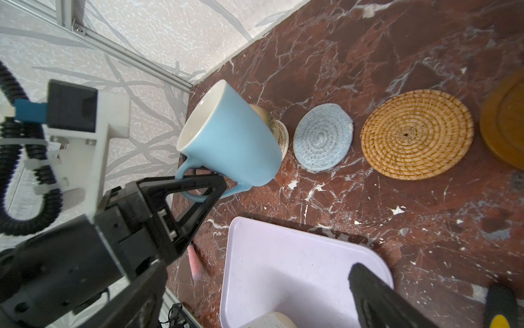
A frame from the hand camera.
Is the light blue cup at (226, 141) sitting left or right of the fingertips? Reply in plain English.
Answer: For alignment with the light blue cup at (226, 141), the direction of travel is left.
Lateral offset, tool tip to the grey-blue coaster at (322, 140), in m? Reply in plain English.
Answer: The lateral offset of the grey-blue coaster at (322, 140) from the gripper fingertips is 0.117 m right.
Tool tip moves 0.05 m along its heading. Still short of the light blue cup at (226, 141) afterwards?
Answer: yes
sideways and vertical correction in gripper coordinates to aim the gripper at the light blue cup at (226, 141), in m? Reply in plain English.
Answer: To line the gripper up with the light blue cup at (226, 141) in its own frame, it should move 0.025 m left and 0.028 m up.
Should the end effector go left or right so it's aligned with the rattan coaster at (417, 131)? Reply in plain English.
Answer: The side of the gripper that the rattan coaster at (417, 131) is on is the right.
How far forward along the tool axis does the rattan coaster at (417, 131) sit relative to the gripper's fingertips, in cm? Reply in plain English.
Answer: The axial distance from the jaws to the rattan coaster at (417, 131) is 15.4 cm.
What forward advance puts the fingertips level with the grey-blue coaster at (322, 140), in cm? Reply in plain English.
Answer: The approach-axis offset between the TCP and the grey-blue coaster at (322, 140) is 23.0 cm.
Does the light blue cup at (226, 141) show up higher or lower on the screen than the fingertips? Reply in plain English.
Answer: The light blue cup at (226, 141) is higher in the photo.
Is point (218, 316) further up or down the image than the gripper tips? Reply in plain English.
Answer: Point (218, 316) is further down in the image.
